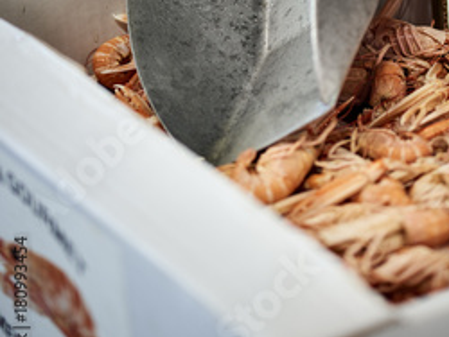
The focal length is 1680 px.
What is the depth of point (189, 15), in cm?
87.0
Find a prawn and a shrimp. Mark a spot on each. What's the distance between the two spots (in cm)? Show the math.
Prawn: pixel (279, 165), depth ≈ 77.5 cm
Shrimp: pixel (390, 228), depth ≈ 72.3 cm
Gap across the image ≈ 5.3 cm
Depth gap = 77.5 - 72.3 = 5.2 cm
Distance = √(gap across the image² + depth gap²) = √(5.3² + 5.2²) = 7.4 cm
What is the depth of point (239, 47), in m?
0.870
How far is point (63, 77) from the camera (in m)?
0.733
